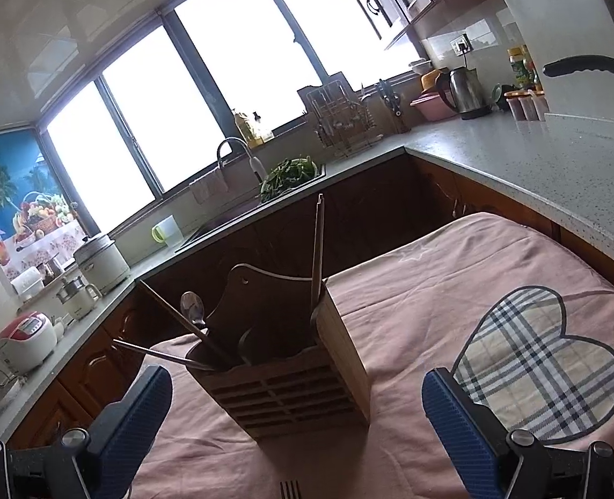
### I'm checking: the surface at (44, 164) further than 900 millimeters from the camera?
Yep

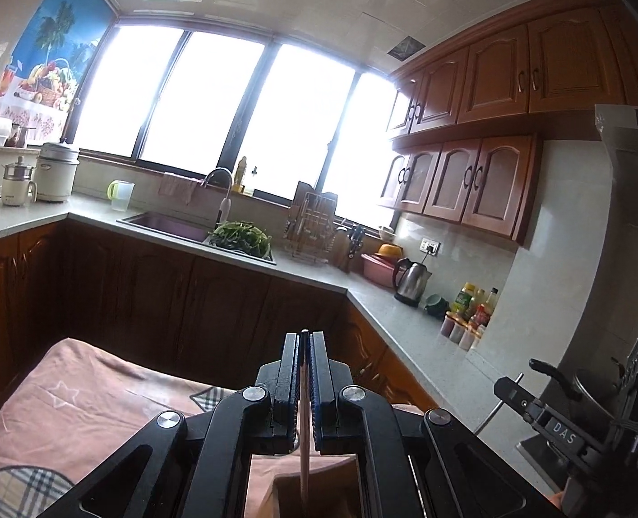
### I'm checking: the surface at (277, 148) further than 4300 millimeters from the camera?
Nope

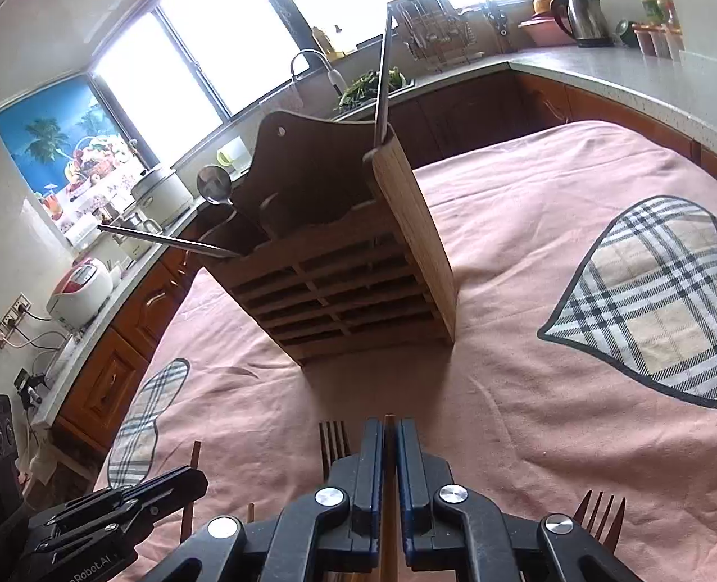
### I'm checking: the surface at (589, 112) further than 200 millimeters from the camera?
Yep

